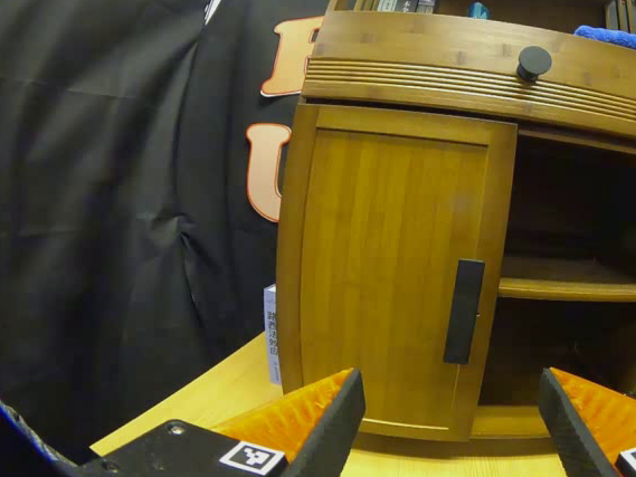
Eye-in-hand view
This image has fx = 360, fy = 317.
Q: Point x=559, y=85 or point x=188, y=212, farther from camera?
A: point x=188, y=212
Q: Need to know how much deeper point x=230, y=334 is than point x=437, y=92. (Unit: centimetres)
A: about 94.2 centimeters
Q: Along the viewing direction, how far away is the cabinet near x=504, y=70? (Unit: centimetres)
A: about 34.1 centimeters
